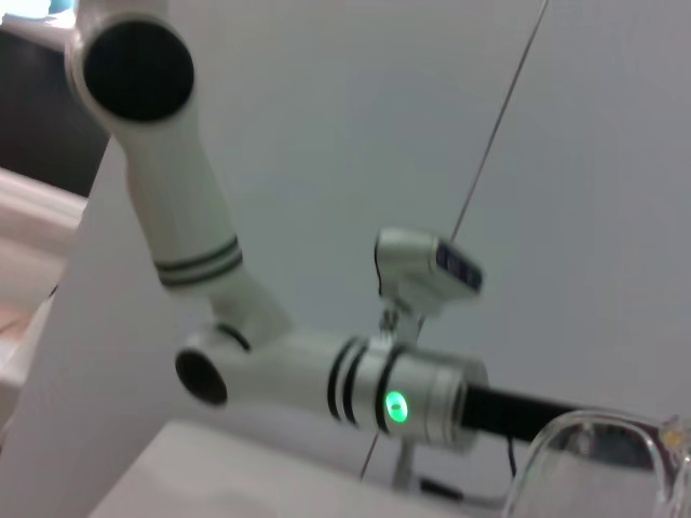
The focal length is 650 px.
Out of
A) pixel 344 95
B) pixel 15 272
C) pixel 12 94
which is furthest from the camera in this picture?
pixel 12 94

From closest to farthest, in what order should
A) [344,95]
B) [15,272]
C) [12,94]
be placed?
1. [344,95]
2. [15,272]
3. [12,94]

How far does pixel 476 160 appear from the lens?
67.9 cm

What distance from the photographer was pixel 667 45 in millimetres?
673

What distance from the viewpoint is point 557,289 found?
2.282 feet

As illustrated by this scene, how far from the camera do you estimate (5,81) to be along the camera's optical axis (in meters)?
3.98

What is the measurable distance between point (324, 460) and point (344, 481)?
0.06 m

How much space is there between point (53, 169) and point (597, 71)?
3.98 m

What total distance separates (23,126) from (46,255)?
3.286 feet

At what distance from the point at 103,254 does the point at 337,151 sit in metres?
0.27

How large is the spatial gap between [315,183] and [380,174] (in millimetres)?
68

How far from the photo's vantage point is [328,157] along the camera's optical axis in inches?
26.56

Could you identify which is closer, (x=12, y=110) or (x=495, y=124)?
(x=495, y=124)

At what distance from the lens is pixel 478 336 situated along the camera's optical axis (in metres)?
0.70

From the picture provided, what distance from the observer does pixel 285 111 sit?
66.9 cm

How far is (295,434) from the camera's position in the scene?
27.94 inches

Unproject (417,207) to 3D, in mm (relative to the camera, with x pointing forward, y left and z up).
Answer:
(682, -68, 56)

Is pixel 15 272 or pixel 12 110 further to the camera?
pixel 12 110

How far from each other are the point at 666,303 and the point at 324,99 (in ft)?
1.38

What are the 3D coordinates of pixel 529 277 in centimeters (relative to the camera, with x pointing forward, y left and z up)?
(69.3, -18.7, -1.8)

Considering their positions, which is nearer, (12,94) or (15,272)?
(15,272)

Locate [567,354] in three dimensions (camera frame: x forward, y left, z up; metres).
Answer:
(0.704, -0.230, -0.100)

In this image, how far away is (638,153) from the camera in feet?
2.24
